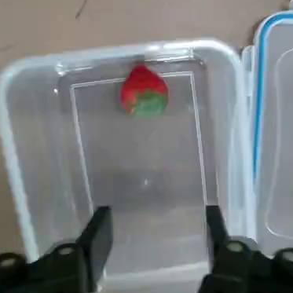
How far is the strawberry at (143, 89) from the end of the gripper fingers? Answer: 7.6 cm.
